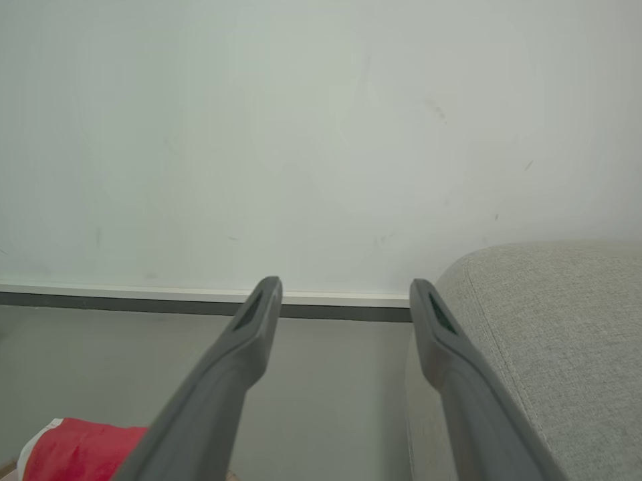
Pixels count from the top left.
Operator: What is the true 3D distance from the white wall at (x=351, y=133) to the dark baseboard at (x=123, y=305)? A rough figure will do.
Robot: About 26 in apart.
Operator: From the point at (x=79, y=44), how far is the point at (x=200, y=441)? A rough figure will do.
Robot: Looks like 26 in.
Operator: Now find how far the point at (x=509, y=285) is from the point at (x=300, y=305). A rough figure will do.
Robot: Roughly 20 in.
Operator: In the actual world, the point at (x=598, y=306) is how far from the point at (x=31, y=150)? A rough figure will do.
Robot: Somewhere around 33 in.
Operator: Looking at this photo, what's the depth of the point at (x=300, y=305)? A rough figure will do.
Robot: Around 28 in.
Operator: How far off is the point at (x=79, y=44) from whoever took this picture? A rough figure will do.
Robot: 20 in, roughly.
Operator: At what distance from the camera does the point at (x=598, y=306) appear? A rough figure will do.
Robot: Maybe 9 in.
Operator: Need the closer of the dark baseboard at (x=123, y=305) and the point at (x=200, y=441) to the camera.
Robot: The point at (x=200, y=441) is nearer the lens.
